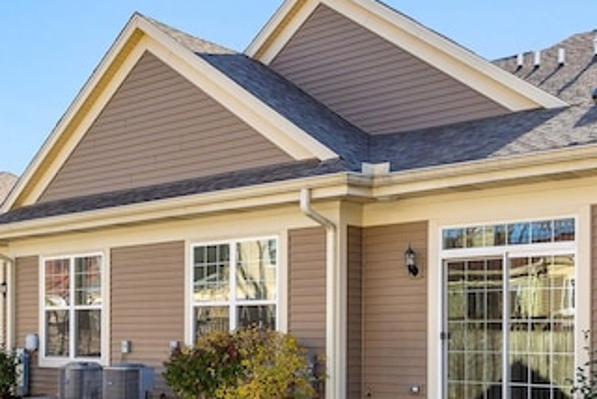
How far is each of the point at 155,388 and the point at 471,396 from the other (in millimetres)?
4595

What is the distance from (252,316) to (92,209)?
310 cm

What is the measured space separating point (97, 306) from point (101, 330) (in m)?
0.37

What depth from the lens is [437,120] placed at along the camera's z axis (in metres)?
11.5

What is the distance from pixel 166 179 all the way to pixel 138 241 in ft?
3.10

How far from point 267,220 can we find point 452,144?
2398 millimetres

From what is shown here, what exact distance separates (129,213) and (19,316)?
3881 millimetres

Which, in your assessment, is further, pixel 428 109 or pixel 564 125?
pixel 428 109

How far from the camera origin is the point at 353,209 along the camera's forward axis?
10.3 m

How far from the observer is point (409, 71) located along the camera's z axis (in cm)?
1184

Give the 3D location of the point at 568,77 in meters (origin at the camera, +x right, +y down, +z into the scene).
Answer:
(3.37, -1.53, 11.03)

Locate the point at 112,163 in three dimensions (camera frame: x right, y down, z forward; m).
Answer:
(-2.77, -0.54, 13.62)

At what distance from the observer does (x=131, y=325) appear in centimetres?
1259

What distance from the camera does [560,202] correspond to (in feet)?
28.5

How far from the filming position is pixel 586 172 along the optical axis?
322 inches

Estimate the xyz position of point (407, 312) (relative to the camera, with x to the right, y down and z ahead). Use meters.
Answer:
(1.22, 1.26, 9.92)

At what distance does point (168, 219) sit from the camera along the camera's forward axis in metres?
11.8

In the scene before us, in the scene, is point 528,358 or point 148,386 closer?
point 528,358

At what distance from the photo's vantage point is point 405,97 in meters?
11.9

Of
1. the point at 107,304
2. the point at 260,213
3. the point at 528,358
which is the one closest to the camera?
the point at 528,358

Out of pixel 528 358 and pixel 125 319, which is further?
pixel 125 319

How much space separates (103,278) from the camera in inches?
515

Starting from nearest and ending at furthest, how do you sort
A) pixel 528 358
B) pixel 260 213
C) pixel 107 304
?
pixel 528 358
pixel 260 213
pixel 107 304
